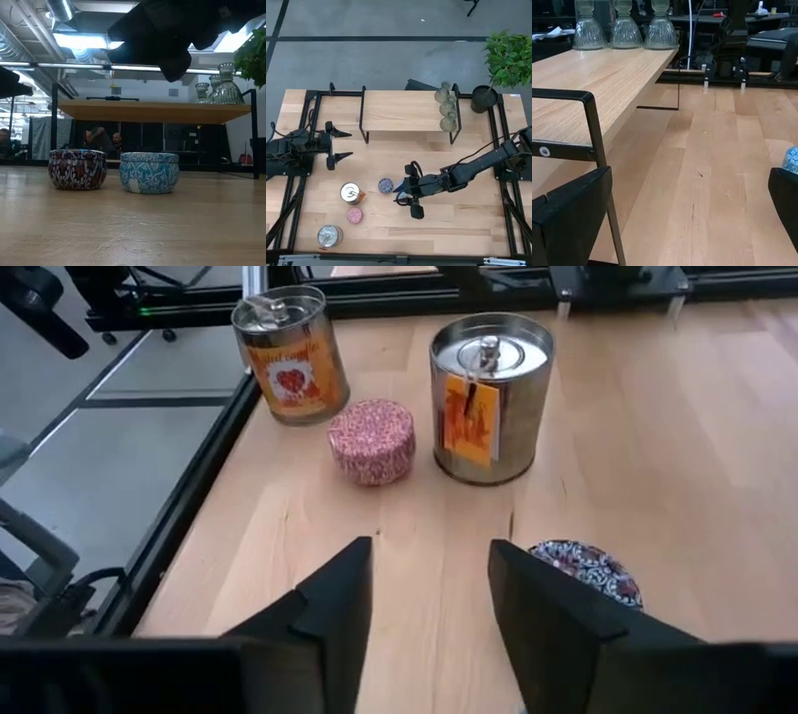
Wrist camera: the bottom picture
> Going 8 centimetres along the direction the fingers point: short of the pink tin at (371, 442) still?
yes
> Is the pink tin at (371, 442) to the gripper's left or to its right?
left
